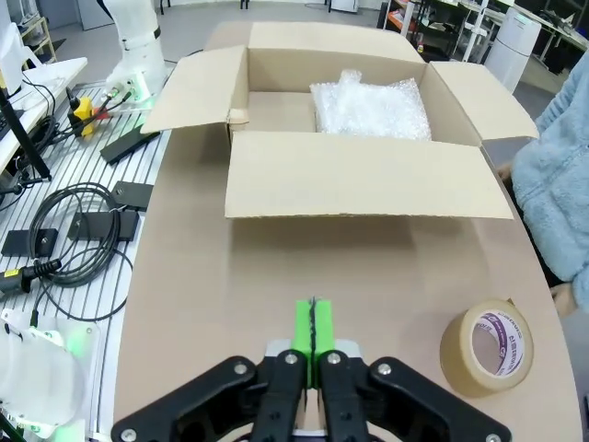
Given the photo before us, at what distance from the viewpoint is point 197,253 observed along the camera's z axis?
39.8cm

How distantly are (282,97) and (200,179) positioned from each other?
25.2 centimetres

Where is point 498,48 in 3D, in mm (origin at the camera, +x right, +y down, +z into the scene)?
(1887, -1676, 2299)

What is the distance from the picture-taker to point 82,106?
68.8 cm

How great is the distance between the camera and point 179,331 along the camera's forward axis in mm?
340

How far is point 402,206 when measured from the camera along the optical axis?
332mm

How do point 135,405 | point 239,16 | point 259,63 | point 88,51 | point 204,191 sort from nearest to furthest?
1. point 135,405
2. point 204,191
3. point 259,63
4. point 88,51
5. point 239,16

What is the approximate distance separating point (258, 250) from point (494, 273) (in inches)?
13.18

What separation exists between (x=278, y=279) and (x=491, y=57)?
3261 millimetres

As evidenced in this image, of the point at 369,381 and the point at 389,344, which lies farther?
the point at 389,344

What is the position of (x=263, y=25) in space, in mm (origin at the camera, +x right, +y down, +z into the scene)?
(-64, -414, 577)

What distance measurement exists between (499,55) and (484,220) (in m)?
2.929

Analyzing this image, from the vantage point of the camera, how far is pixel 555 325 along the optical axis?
36.1cm

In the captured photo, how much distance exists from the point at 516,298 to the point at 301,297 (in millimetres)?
310

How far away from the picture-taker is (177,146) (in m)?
0.508

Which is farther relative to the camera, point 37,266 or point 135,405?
point 37,266

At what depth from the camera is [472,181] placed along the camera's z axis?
0.365 metres

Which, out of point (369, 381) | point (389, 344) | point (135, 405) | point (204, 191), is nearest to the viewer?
point (369, 381)

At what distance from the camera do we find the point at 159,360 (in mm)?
317

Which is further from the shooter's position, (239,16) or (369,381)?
(239,16)

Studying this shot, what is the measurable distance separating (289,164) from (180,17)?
3837 millimetres

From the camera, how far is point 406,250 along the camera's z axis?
421 millimetres

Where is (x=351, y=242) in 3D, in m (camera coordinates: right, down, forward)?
(0.073, 0.018, 0.424)
